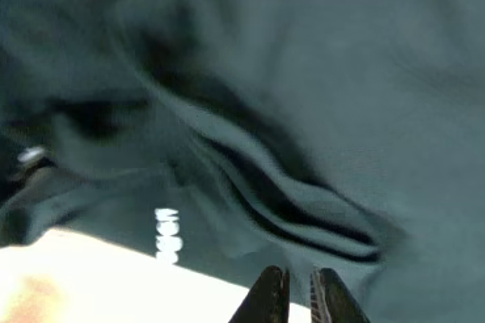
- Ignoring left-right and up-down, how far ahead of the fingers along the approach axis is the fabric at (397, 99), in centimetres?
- approximately 10 centimetres
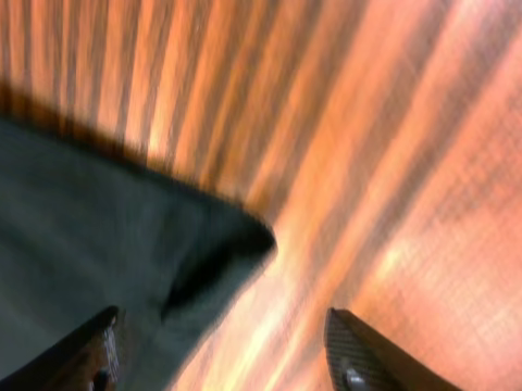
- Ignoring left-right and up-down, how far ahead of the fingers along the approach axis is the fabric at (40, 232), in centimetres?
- approximately 3 centimetres
